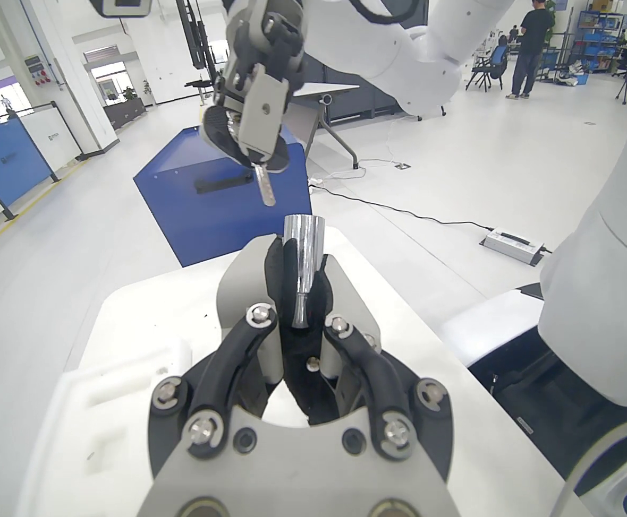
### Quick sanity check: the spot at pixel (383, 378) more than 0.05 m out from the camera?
yes

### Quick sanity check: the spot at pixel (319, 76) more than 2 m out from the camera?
yes

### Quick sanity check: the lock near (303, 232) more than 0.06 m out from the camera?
yes

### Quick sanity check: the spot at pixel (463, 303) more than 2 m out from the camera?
no

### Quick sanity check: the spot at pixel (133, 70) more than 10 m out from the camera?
no

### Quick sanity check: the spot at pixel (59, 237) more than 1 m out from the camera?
yes

